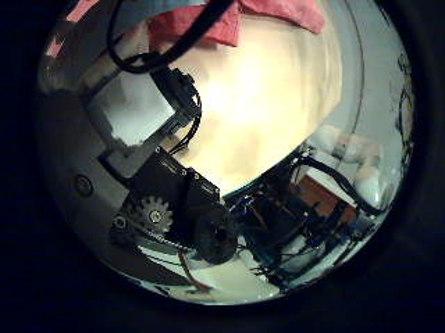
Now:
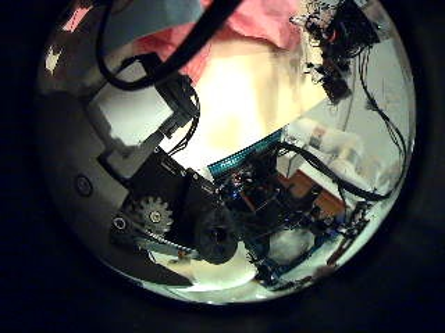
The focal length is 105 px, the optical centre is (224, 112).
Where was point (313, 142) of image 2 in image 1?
[337, 152]
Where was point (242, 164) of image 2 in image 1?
[258, 182]
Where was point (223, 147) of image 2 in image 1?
[243, 175]
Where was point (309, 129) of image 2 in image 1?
[332, 139]
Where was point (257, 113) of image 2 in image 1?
[288, 125]
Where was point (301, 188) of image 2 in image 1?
[308, 193]
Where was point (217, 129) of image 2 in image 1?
[238, 154]
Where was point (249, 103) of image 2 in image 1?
[281, 113]
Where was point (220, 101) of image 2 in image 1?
[245, 113]
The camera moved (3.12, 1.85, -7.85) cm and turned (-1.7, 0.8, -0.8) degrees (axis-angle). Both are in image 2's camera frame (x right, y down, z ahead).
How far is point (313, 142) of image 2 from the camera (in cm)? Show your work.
Match in image 1: (337, 152)
Lens distortion: too large to triangulate
Depth ≈ 28.8 cm
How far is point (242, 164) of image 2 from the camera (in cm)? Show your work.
Match in image 1: (258, 182)
Lens distortion: too large to triangulate
Depth ≈ 36.9 cm
